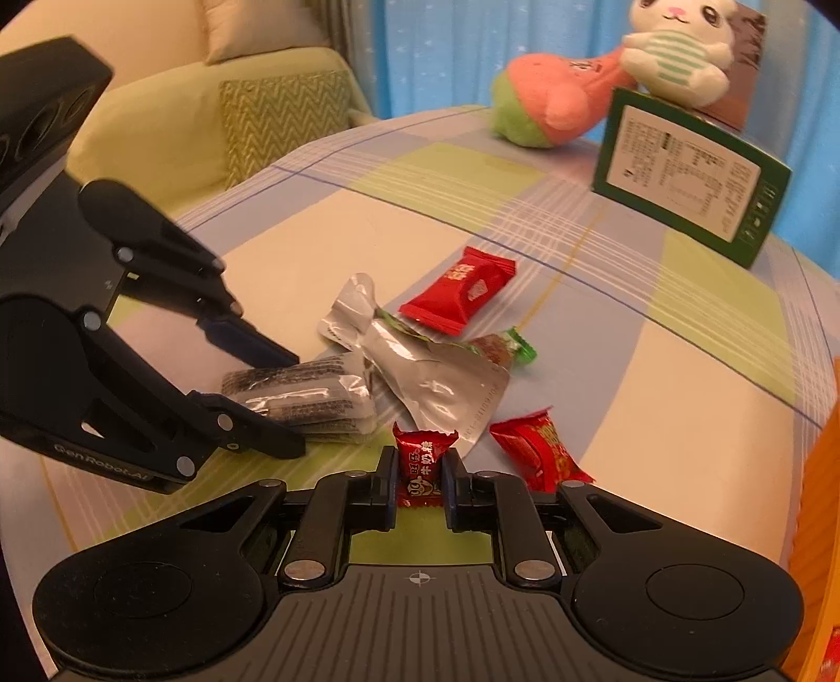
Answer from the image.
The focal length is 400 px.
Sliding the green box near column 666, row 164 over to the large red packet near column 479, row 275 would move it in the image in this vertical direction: down.
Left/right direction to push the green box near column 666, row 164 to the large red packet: left.
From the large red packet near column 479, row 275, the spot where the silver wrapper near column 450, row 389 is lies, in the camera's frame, 2 cm left, 6 cm down and 4 cm back.
